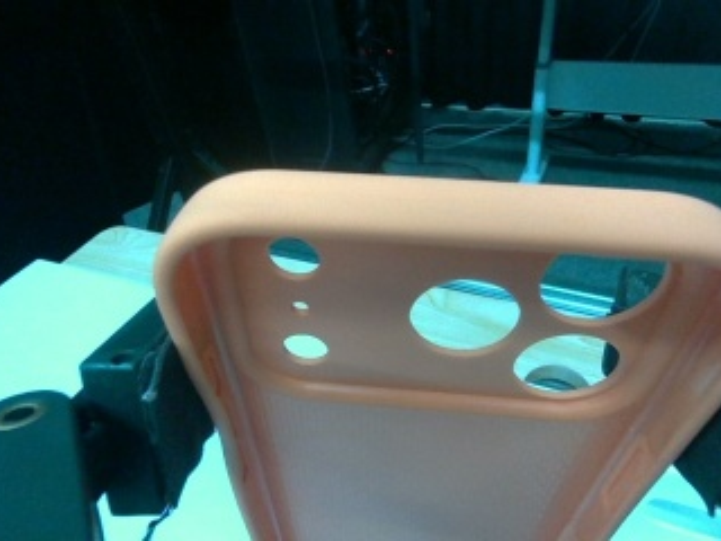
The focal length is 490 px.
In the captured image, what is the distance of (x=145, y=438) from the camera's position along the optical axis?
0.069 m

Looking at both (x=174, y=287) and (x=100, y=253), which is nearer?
(x=174, y=287)

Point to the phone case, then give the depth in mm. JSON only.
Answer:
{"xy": [460, 373], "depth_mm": 76}

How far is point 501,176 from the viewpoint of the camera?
65.80 inches

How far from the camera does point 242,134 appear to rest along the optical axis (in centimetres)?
147.0

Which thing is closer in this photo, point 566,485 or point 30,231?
point 566,485

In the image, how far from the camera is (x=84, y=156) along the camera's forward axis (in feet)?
4.202

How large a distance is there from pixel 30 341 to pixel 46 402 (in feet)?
1.521

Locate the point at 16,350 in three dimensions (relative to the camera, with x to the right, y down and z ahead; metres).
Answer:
(-0.306, 0.071, 0.442)

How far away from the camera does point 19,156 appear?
112.3cm

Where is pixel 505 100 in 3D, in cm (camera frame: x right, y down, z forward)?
(57.8, -67.6, 192.2)

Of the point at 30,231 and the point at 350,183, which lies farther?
the point at 30,231

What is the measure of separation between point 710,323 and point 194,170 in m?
1.587

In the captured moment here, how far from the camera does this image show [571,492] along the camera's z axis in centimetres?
9.1

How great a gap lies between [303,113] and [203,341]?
1504 millimetres

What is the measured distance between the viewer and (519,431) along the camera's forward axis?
82mm

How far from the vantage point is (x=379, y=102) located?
172.0 cm

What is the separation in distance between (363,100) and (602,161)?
0.845 meters
